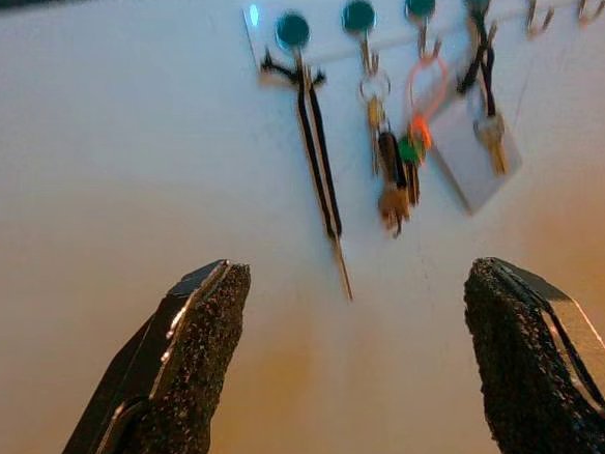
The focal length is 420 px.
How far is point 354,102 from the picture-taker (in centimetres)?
25.9

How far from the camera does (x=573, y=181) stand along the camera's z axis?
0.321 meters

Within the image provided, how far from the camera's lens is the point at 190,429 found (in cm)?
7.6

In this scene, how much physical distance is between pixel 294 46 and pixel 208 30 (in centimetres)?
4.8

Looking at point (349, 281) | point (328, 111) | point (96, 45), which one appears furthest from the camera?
point (349, 281)

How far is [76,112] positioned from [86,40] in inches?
1.48

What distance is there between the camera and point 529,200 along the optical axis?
0.316m

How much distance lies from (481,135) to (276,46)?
148mm

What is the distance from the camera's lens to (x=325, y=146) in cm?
25.9

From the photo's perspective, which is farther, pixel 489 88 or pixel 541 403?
pixel 489 88

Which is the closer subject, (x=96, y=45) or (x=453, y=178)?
(x=96, y=45)

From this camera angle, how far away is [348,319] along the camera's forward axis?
30.9 centimetres

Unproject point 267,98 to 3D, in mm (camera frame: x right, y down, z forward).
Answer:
(-20, -75, 247)

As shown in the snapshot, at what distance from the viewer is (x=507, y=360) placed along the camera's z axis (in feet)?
0.272

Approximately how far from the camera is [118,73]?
22.7 cm

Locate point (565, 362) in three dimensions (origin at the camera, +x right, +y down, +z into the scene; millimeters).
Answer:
(43, 22, 69)

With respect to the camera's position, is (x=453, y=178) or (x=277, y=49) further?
(x=453, y=178)

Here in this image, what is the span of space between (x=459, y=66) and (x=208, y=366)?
0.252m

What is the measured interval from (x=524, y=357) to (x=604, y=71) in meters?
0.312

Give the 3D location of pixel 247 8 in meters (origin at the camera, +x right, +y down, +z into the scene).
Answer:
(-0.031, -0.120, 0.231)

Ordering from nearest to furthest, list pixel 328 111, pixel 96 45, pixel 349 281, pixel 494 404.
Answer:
pixel 494 404
pixel 96 45
pixel 328 111
pixel 349 281

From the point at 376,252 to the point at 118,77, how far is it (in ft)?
0.633

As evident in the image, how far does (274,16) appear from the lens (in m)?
0.235
